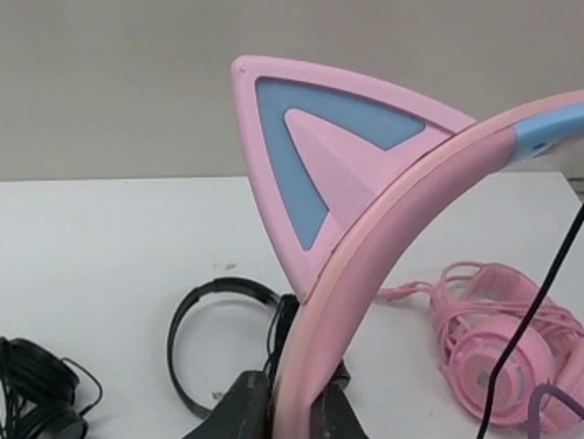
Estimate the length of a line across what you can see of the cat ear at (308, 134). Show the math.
Real size: about 4.1 cm
Edges: (235, 64), (374, 197)
Size in the image = sqrt((374 - 235)^2 + (197 - 64)^2) = 192 px
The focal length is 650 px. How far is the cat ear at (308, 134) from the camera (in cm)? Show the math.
Depth = focal length * real size / size in the image = 650 * 4.1 / 192 = 13.9 cm
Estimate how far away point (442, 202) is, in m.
0.135
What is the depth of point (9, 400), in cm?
52.1
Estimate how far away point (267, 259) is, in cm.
73.6
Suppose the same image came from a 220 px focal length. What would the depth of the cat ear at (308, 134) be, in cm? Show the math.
Depth = focal length * real size / size in the image = 220 * 4.1 / 192 = 4.7 cm
